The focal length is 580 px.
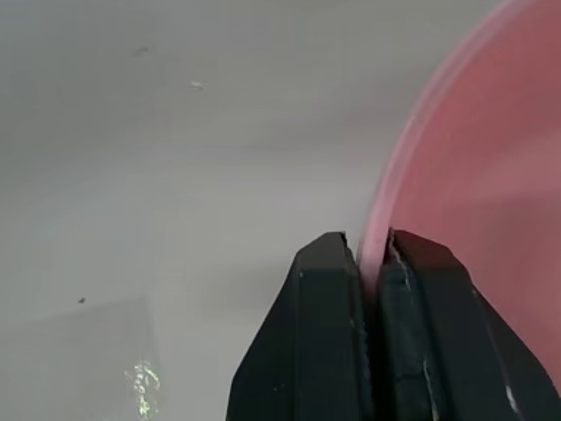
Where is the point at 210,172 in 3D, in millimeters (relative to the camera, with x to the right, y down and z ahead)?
(-23, -13, 190)

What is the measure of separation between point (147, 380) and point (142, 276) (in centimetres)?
3.1

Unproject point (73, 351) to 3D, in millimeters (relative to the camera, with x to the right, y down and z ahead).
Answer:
(-62, 42, 179)

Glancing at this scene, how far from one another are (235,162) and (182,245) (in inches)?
1.26

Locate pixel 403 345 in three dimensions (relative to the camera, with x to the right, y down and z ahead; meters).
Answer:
(0.014, 0.016, 0.068)

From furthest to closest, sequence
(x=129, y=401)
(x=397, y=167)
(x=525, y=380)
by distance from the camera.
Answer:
(x=129, y=401) → (x=397, y=167) → (x=525, y=380)

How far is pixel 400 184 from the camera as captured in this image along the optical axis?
0.092 meters

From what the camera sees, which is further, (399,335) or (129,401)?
(129,401)

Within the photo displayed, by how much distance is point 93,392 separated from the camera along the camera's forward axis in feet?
0.581

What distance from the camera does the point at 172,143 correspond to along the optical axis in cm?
19.2

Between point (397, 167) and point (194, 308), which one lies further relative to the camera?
point (194, 308)

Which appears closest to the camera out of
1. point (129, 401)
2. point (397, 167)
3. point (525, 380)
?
point (525, 380)

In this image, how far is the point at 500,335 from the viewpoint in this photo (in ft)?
0.220

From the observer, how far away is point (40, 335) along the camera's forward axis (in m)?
0.179

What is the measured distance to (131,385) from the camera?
17.8 cm

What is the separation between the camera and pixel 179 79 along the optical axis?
0.197 metres

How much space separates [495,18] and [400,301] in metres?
0.049

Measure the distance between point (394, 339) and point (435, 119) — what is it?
41mm

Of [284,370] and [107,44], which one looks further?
[107,44]

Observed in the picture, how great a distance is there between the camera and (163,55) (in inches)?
7.85

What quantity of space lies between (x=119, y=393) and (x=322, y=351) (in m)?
0.130

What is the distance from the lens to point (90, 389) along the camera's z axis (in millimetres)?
177

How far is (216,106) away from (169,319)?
0.071m
